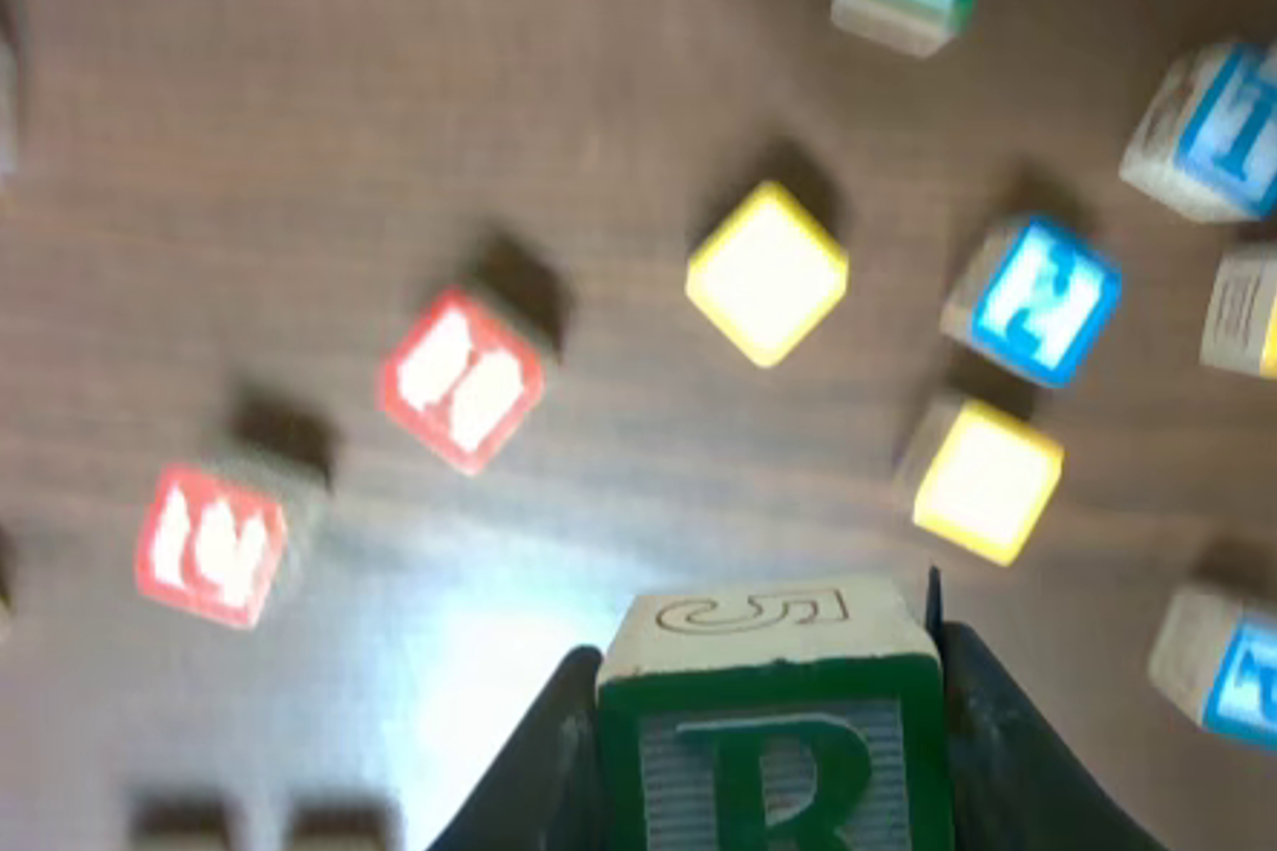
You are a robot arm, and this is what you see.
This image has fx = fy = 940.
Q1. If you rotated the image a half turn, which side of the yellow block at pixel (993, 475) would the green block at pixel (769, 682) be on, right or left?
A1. right

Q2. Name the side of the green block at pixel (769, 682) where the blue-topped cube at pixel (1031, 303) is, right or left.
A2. right

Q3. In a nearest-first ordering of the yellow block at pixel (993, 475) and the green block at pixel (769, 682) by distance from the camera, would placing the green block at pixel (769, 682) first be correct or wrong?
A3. correct

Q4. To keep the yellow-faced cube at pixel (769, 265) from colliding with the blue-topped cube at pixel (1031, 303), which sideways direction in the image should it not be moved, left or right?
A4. right

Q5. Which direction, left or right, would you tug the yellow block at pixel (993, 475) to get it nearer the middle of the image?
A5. left

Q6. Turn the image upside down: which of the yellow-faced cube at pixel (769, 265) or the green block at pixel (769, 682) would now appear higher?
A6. the green block

